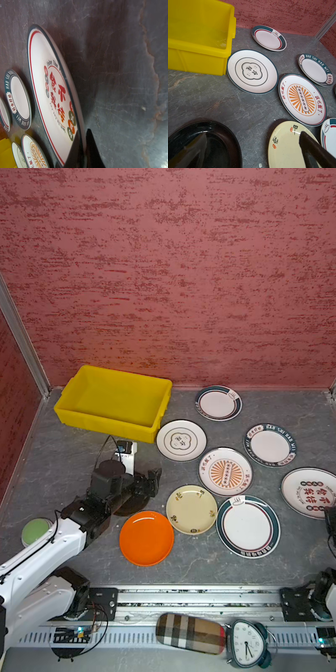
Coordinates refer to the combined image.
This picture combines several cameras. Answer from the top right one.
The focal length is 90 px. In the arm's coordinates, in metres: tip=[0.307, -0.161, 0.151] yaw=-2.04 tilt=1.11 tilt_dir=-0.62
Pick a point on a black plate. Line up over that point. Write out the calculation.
Black plate: at (177, 138)
Spot straight below the gripper: (234, 147)
Gap right in the picture ≈ -0.105 m
Gap up in the picture ≈ 0.013 m
Picture right, in the arm's axes = (cos(yaw), sin(yaw)) = (cos(-2.04), sin(-2.04)) = (-0.452, -0.892)
Picture up, in the arm's axes = (-sin(yaw), cos(yaw)) = (0.892, -0.452)
Move = gap right * picture right + gap up * picture up = -0.105 * (-0.452, -0.892) + 0.013 * (0.892, -0.452) = (0.059, 0.088) m
New position = tip + move = (0.307, -0.161) + (0.059, 0.088) = (0.366, -0.073) m
Distance to move = sqrt(0.059^2 + 0.088^2) = 0.106 m
Lined up before the move (within 0.02 m)? 0.106 >= 0.02, so no
